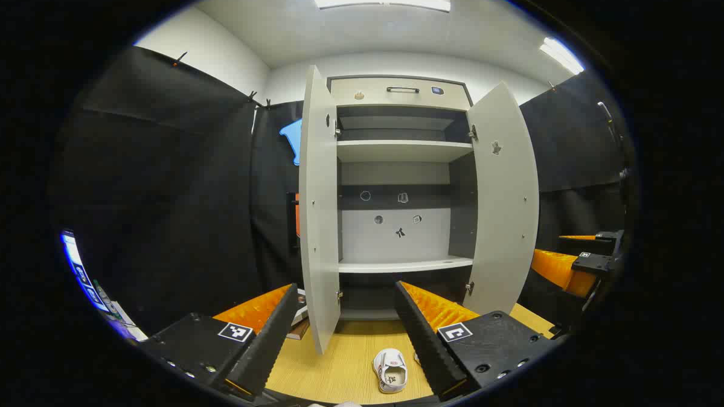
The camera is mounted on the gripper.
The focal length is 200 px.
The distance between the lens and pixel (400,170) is 30 inches.
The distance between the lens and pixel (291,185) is 40 inches.
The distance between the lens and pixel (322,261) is 15 inches.
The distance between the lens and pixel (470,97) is 23 inches.
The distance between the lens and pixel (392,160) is 30 inches.
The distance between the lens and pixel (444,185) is 30 inches.
